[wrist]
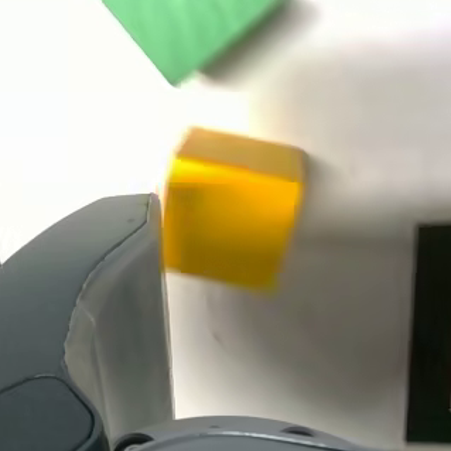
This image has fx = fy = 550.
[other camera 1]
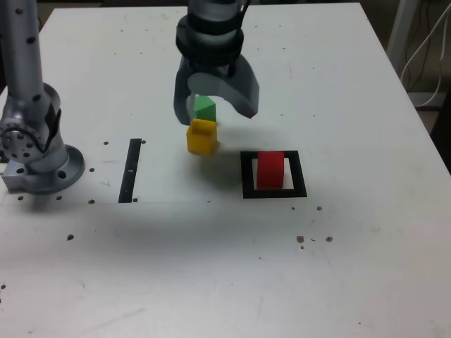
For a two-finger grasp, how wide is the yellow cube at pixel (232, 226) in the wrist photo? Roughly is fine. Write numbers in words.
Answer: Four centimetres
